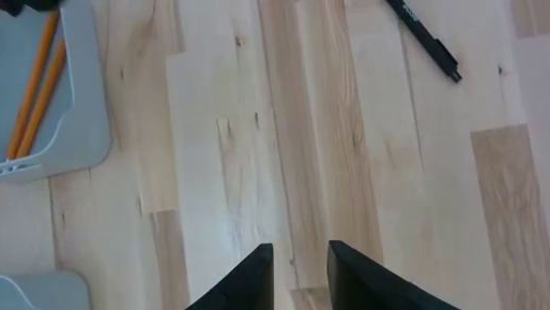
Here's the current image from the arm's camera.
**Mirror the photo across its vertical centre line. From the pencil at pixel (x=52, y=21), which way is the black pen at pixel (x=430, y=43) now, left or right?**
Left

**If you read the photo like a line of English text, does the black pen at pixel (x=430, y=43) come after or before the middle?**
After

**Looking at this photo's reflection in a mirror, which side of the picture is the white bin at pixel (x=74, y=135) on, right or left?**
Right

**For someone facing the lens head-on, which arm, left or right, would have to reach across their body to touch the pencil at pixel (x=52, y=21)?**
Left

